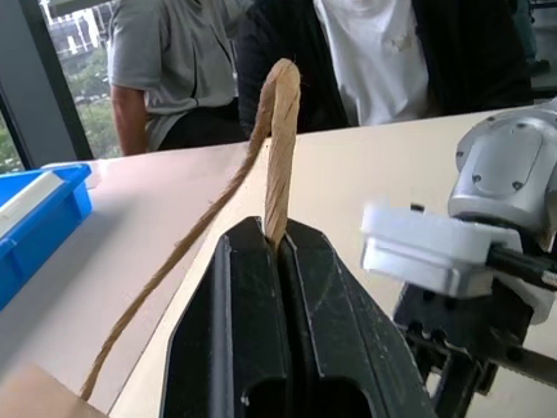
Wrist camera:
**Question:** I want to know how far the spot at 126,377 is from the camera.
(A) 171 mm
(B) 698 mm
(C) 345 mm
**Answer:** C

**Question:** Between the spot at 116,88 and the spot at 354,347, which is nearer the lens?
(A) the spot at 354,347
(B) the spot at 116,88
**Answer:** A

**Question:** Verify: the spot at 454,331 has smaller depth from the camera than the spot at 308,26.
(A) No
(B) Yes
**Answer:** B

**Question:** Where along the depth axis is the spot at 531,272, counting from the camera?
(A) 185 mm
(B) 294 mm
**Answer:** A

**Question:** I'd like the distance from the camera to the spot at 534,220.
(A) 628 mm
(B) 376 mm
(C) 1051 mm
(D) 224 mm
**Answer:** D

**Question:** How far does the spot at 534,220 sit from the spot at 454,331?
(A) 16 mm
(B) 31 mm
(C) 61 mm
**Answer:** C

